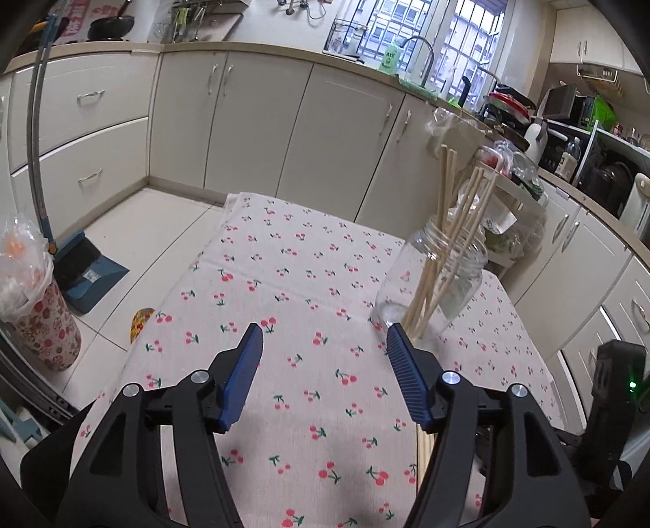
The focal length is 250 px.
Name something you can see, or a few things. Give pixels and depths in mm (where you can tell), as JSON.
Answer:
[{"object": "flower-patterned bin", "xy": [37, 316]}, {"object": "loose chopsticks", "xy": [423, 447], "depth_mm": 145}, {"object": "jar", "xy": [434, 280], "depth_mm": 190}]

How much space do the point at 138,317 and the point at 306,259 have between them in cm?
51.6

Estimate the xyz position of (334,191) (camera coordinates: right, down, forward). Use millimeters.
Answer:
(48, -299, 1007)

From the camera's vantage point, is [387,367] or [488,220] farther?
[488,220]

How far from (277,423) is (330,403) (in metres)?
0.043

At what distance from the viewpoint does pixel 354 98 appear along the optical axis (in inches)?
30.73

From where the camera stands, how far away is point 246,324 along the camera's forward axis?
19.5 centimetres

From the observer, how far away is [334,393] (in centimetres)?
17.1

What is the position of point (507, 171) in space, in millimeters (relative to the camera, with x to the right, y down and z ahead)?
(649, -323, 656)

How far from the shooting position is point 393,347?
110 millimetres

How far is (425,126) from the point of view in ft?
2.626

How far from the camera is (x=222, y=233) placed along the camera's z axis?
27.5 centimetres

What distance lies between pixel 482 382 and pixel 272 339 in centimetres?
23.0

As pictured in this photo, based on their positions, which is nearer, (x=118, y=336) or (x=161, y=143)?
(x=118, y=336)

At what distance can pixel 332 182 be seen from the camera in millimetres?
985

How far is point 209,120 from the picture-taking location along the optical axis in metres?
0.854

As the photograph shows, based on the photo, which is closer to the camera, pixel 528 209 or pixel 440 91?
pixel 528 209

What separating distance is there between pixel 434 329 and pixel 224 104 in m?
1.058
